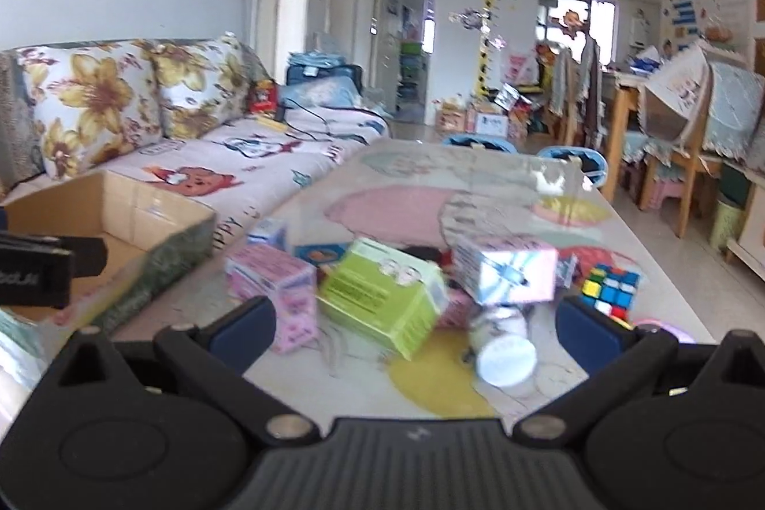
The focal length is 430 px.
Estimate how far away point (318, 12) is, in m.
3.027
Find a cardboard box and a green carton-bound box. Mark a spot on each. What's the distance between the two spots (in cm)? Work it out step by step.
Cardboard box: at (498, 270), depth ≈ 31.7 cm
Green carton-bound box: at (389, 296), depth ≈ 31.0 cm
Offset in the image plane ≈ 8.3 cm
Depth offset = 31.7 − 31.0 = 0.7 cm
Total distance = √(offset in the image plane² + depth offset²) = √(8.3² + 0.7²) = 8.3 cm
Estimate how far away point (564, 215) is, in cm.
68.7
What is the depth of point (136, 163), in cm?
98.8
